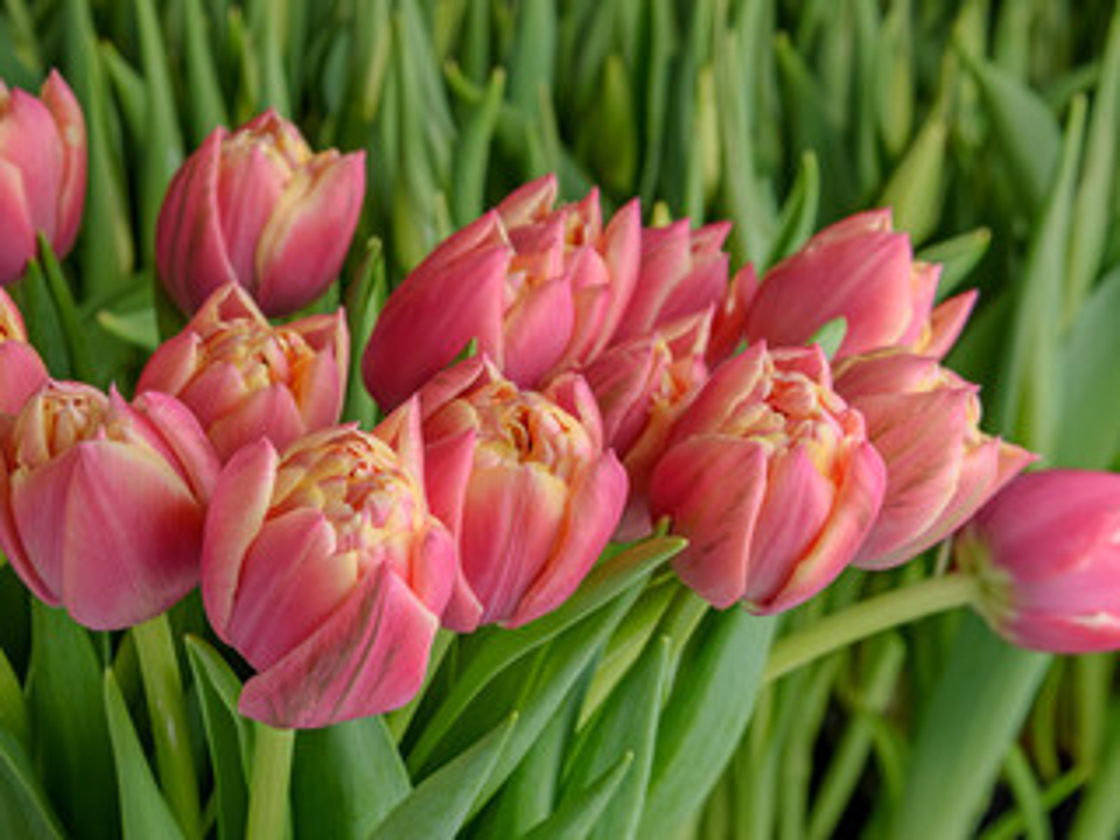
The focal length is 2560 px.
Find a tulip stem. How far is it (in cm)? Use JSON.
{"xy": [869, 621], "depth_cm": 64.8}
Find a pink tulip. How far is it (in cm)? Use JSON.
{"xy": [327, 572], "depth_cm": 48.6}
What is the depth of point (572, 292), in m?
0.575
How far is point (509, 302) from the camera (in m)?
0.572
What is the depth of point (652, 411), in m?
0.549
